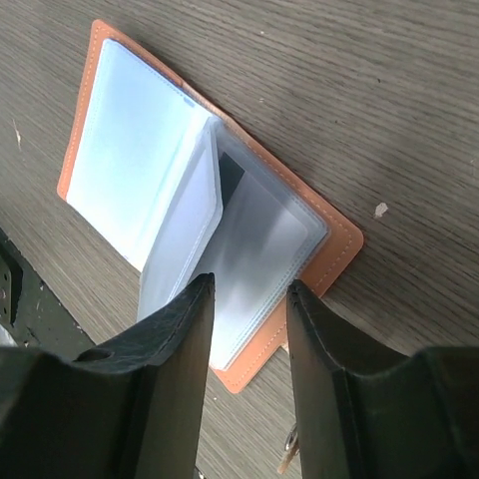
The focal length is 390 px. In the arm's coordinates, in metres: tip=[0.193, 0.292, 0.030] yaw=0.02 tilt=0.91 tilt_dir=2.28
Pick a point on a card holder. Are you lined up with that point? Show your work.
Card holder: at (233, 220)
Spot straight below the gripper: (261, 281)
Gap right in the image ≈ -0.014 m
Gap up in the image ≈ 0.023 m
Image right, in the arm's axes = (cos(yaw), sin(yaw)) = (cos(0.02), sin(0.02)) = (1.000, 0.020)
Image up, in the arm's axes = (-sin(yaw), cos(yaw)) = (-0.020, 1.000)
Move = gap right × image right + gap up × image up = -0.014 × (1.000, 0.020) + 0.023 × (-0.020, 1.000) = (-0.014, 0.023) m
Goal = tip + move = (0.193, 0.292) + (-0.014, 0.023) = (0.179, 0.315) m
Length of the move = √((-0.014)² + 0.023²) = 0.027 m
Lined up (within 0.02 m)? 0.027 ≥ 0.02, so no
